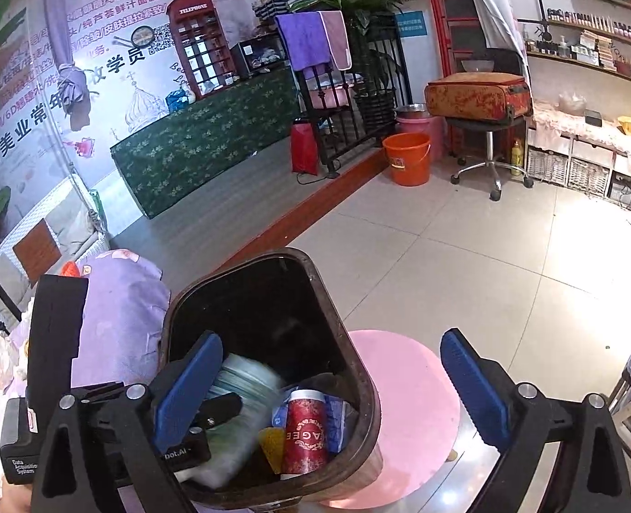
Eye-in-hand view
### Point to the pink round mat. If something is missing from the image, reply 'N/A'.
(414, 413)

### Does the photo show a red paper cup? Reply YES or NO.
YES

